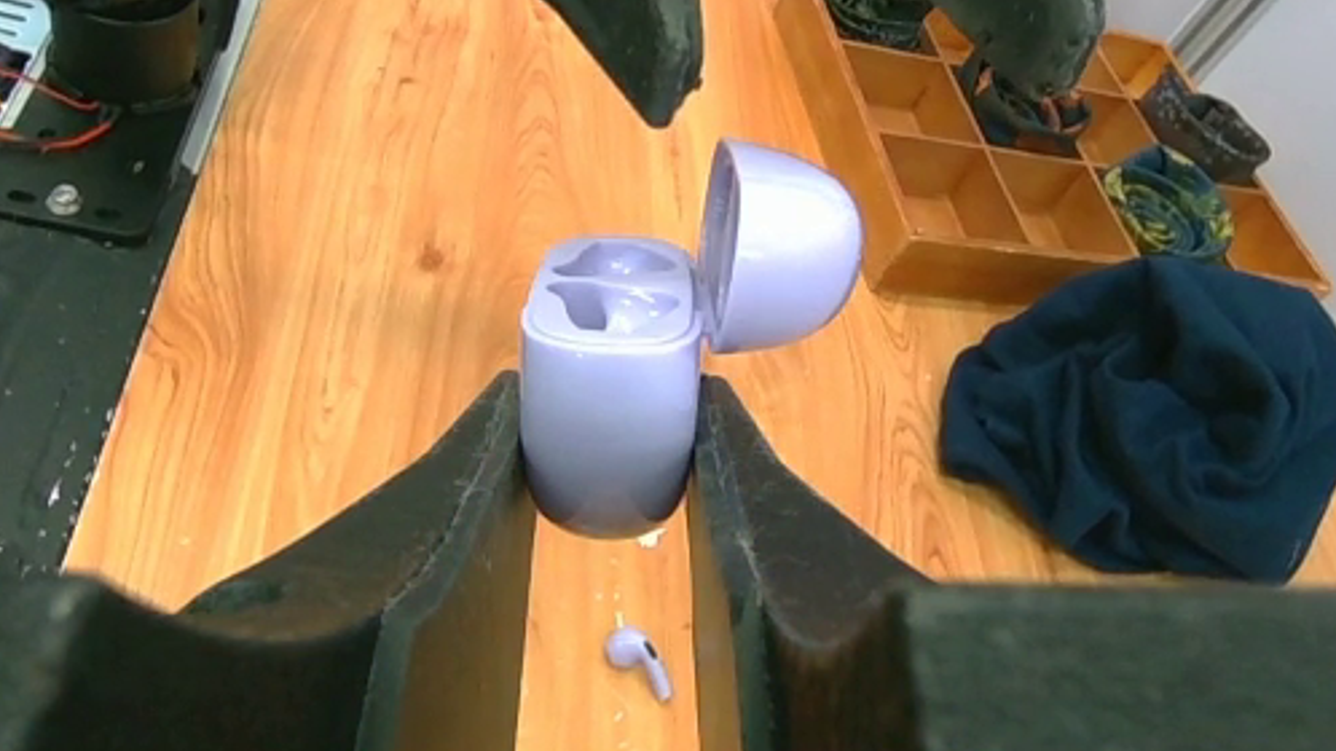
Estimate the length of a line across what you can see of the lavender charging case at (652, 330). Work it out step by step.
True size: about 4.7 cm
Opposite edges: (529, 480), (794, 159)
Size in the image = sqrt((794 - 529)^2 + (480 - 159)^2) = 416 px
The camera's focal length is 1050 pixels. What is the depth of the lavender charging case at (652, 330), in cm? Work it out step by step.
Distance = focal length * true size / size in the image = 1050 * 4.7 / 416 = 11.9 cm
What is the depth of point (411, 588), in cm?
7.5
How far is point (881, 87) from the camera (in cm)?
72.6
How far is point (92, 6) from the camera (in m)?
0.432
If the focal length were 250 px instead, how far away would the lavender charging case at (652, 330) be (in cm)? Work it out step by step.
Distance = focal length * true size / size in the image = 250 * 4.7 / 416 = 2.8 cm
